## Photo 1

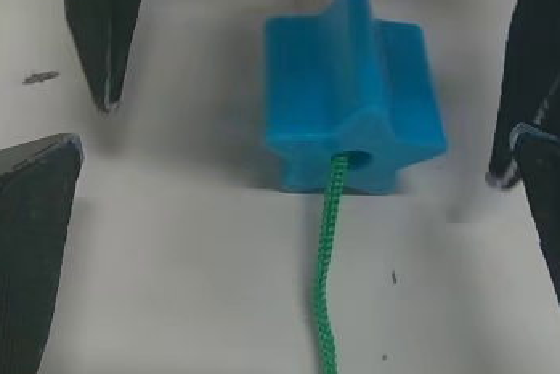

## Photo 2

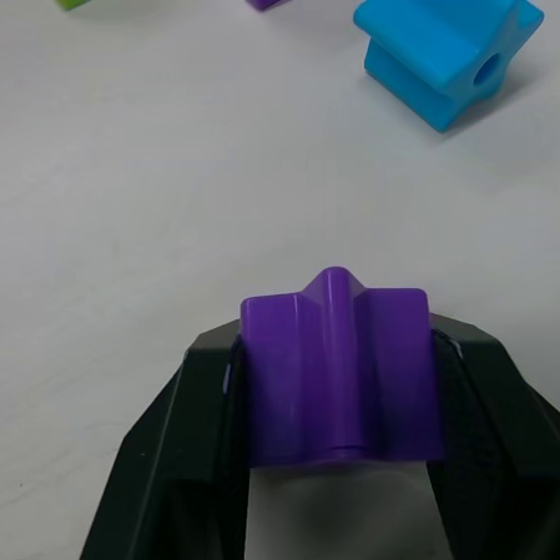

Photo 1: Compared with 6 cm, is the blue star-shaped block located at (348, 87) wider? No.
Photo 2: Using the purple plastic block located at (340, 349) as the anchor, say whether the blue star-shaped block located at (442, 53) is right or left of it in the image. Right.
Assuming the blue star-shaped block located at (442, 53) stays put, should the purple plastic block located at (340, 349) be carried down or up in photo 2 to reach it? Up.
